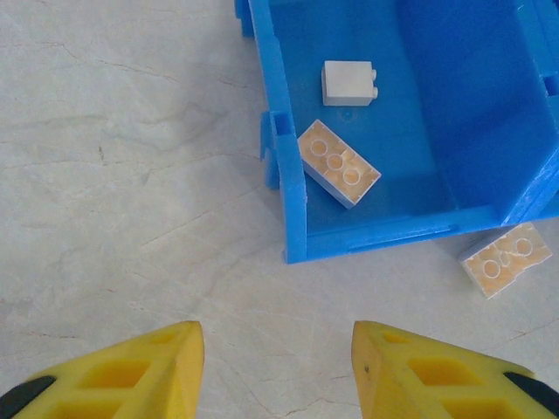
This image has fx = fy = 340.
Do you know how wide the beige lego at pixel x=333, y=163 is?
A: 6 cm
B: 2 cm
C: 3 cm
C
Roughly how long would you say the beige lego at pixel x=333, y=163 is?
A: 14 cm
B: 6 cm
B
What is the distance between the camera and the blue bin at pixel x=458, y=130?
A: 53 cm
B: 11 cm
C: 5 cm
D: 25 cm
D
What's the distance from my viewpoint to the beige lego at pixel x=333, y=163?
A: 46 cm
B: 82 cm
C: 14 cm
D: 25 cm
D
